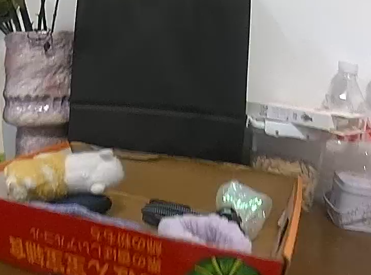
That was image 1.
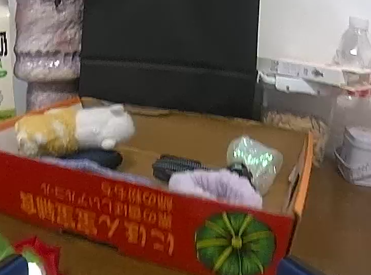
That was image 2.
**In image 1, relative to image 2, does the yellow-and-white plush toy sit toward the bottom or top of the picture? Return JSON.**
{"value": "bottom"}

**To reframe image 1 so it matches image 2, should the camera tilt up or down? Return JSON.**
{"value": "down"}

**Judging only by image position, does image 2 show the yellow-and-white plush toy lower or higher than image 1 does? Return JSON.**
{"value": "higher"}

